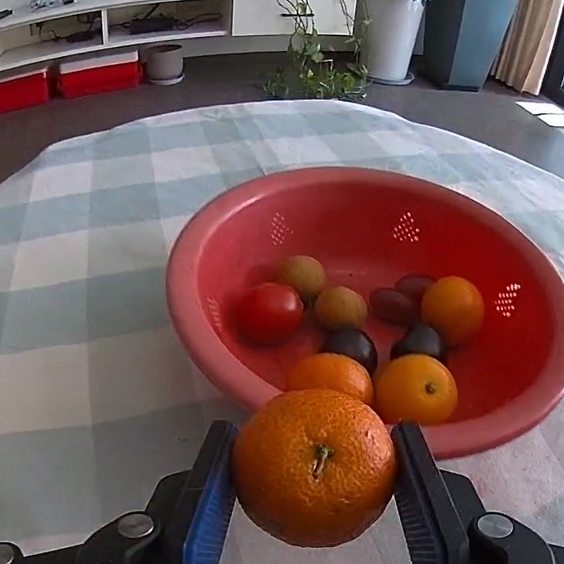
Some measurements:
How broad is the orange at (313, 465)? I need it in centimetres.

3.7 centimetres.

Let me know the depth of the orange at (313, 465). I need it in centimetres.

9.6 centimetres.

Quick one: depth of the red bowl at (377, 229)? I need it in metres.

0.277 metres.

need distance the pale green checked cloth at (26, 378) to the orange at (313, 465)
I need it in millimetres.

185 millimetres.

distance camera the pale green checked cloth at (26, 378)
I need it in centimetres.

20.9 centimetres.

